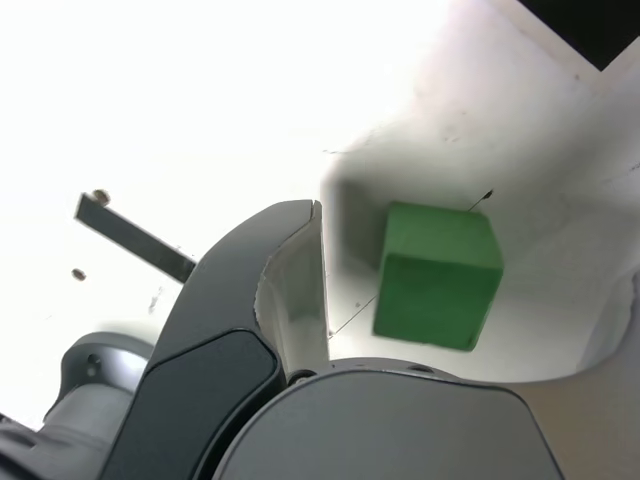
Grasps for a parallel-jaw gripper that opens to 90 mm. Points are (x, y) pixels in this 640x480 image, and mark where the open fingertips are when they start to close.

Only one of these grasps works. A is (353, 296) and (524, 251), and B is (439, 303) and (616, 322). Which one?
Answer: A

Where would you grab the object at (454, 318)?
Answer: [[344, 257], [514, 281]]

